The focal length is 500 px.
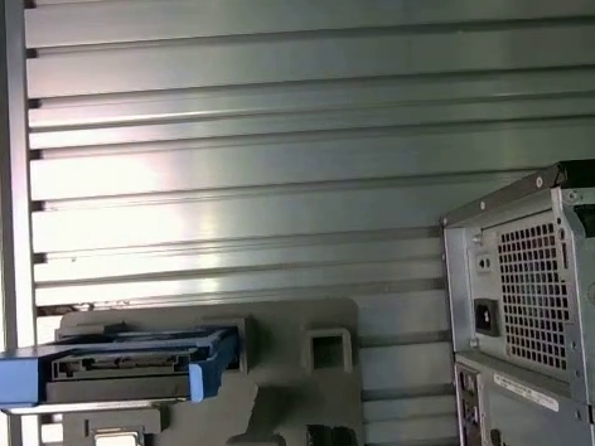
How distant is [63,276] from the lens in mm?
371

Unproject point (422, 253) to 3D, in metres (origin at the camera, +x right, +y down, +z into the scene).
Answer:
(0.095, 0.024, 0.377)

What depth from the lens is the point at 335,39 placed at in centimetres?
39.6

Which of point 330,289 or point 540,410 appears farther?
point 330,289

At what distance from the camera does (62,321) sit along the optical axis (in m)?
0.360

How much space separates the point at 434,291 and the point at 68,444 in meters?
0.290

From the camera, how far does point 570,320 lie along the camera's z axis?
209 mm

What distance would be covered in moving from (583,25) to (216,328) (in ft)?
1.204

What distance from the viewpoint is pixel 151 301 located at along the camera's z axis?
1.212ft

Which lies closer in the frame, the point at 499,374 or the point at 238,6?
the point at 499,374

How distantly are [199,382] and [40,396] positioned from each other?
7.1 cm

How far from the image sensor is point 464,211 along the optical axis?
32.7 centimetres

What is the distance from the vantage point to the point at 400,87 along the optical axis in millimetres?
393

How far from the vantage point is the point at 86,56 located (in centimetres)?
39.2

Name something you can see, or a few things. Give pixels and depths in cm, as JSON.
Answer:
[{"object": "disk", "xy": [103, 372], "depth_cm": 21.2}]

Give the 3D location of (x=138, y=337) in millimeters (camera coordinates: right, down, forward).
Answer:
(-111, 80, 343)

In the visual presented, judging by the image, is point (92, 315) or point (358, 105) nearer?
point (92, 315)

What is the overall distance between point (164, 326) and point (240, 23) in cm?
23.9
